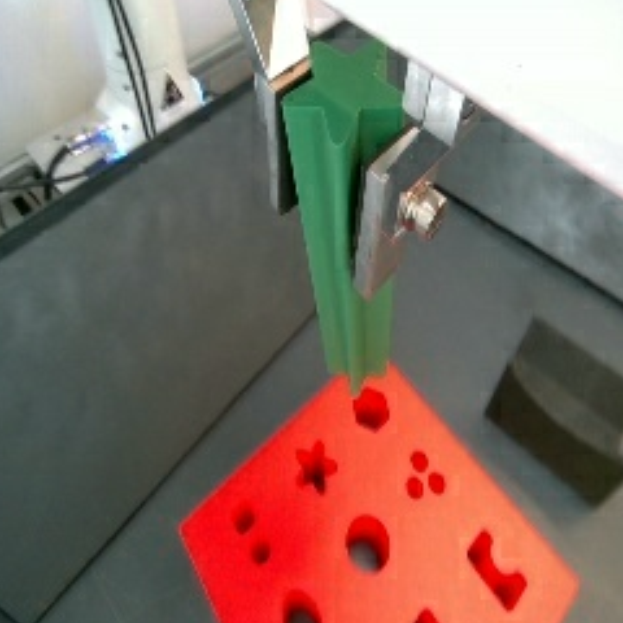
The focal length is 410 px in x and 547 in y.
- in the picture how much farther away the surface at (234, 302) is than the board at (372, 525)
- Just about 4.0 in.
- What distance is the surface at (32, 286) from the camera at?
- About 13.6 in.
- Now find how far the board at (372, 525) is from the surface at (79, 349).
- Around 11.3 in, point to point.
- In the actual world, the surface at (250, 536) is how far from the surface at (411, 546)?
- Straight line: 5.2 in.
- Tell me the distance from the viewpoint to the surface at (250, 536).
- Approximately 13.2 in.
- which of the surface at (131, 465) and the surface at (411, 546) does the camera see from farther away
- Looks like the surface at (131, 465).
- For this image, determine the depth of the surface at (79, 349).
- Maybe 14.4 in.
